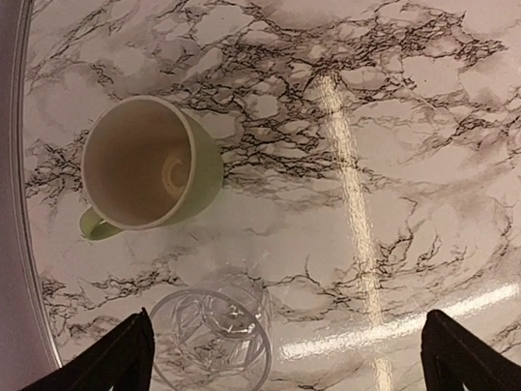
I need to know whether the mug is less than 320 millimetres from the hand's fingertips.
yes

